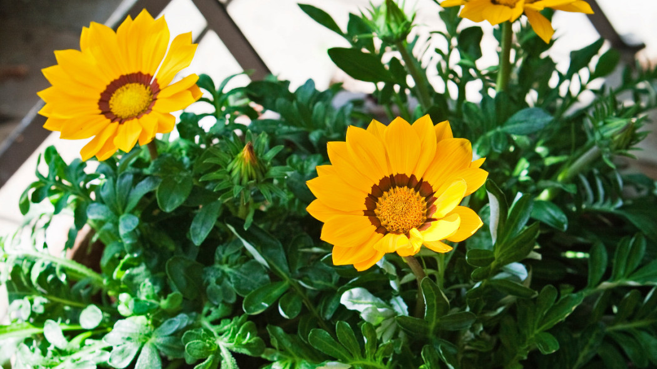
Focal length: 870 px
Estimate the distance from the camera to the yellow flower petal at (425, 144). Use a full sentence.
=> The distance between the lens and the yellow flower petal at (425, 144) is 0.361 m.
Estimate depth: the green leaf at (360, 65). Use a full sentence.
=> The z-distance from the camera to the green leaf at (360, 65) is 0.454 m.
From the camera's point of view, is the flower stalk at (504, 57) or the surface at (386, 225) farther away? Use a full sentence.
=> Between the surface at (386, 225) and the flower stalk at (504, 57), the greater distance from the camera belongs to the flower stalk at (504, 57).
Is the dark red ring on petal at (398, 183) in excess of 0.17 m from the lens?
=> Yes.
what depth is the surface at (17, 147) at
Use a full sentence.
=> In this image, the depth of the surface at (17, 147) is roughly 0.635 m.
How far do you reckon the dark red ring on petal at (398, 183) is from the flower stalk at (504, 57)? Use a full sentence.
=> The dark red ring on petal at (398, 183) and the flower stalk at (504, 57) are 0.128 m apart.
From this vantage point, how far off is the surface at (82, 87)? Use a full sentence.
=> The surface at (82, 87) appears at a camera distance of 0.424 m.
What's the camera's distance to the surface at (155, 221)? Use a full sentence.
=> The surface at (155, 221) has a depth from the camera of 0.459 m.
